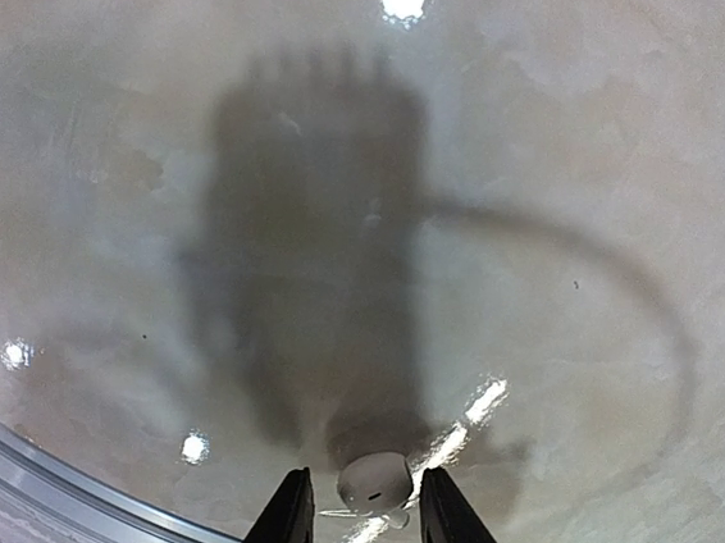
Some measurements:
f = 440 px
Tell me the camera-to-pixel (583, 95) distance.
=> About 2.7 inches.
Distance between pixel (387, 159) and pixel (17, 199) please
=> About 3.1 inches.
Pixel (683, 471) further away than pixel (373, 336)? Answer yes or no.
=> Yes.
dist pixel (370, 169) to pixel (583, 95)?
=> About 1.6 inches.
